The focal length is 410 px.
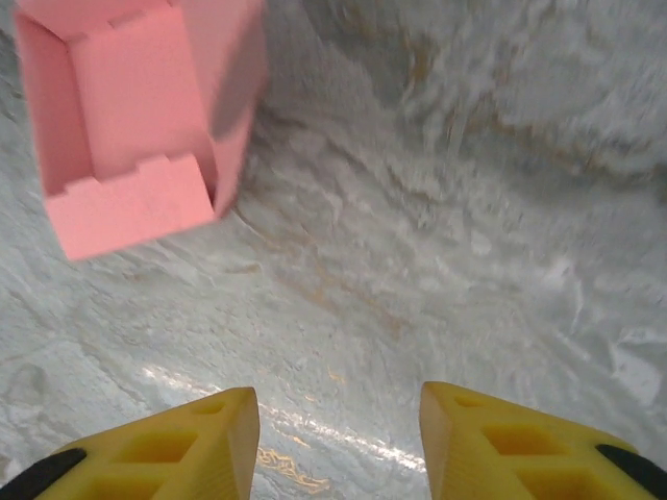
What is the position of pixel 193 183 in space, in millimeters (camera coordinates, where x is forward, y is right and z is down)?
(225, -78, -37)

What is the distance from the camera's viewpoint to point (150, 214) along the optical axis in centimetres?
23.0

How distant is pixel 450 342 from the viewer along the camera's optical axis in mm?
242

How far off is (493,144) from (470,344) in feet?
0.394

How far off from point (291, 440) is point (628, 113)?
0.280m

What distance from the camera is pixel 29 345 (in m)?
0.291

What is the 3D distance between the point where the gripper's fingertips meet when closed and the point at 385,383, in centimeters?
16.3

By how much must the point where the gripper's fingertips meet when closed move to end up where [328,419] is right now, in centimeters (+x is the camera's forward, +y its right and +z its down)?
(15.9, -0.5, 6.9)

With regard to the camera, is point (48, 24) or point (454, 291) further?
point (48, 24)

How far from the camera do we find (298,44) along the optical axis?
0.267 meters

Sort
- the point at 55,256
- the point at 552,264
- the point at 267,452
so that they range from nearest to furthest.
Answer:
1. the point at 552,264
2. the point at 267,452
3. the point at 55,256

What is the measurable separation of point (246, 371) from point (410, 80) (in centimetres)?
21.2

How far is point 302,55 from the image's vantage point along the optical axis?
0.266 meters

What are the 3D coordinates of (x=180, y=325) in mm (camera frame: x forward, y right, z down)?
(271, -103, 50)

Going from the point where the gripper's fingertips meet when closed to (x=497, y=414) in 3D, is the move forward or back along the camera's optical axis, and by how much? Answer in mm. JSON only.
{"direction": "back", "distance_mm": 19}

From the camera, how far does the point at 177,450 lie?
0.073m

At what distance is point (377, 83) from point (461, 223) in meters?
0.102

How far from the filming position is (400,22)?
0.256m

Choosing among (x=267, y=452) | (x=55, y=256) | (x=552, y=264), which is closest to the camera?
(x=552, y=264)

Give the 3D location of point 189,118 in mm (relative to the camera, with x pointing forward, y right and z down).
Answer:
(277, -99, -90)

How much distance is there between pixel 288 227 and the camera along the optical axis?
0.262 meters

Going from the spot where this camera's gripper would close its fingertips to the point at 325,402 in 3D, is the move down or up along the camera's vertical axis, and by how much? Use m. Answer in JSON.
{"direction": "down", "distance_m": 0.059}

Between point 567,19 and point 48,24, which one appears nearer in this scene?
point 567,19

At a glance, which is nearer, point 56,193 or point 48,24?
point 56,193

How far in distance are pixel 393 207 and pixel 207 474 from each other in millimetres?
207

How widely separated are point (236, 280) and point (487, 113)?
0.189 metres

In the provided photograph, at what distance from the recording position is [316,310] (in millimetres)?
256
